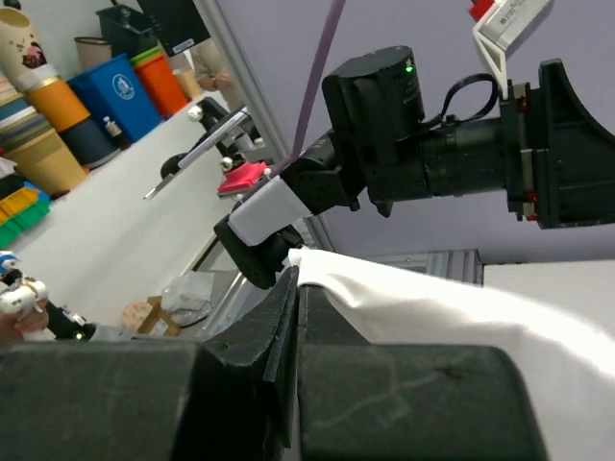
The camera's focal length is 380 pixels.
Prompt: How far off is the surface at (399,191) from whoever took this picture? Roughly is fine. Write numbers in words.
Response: thirty-one centimetres

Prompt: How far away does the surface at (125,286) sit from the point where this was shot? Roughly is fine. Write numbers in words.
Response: two hundred twelve centimetres

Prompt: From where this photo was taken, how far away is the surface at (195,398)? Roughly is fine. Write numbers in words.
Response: three centimetres

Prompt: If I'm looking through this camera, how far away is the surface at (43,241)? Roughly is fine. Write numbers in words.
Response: one hundred eighty centimetres

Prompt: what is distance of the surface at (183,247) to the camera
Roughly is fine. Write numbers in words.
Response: two hundred forty-seven centimetres

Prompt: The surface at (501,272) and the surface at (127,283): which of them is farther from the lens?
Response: the surface at (127,283)

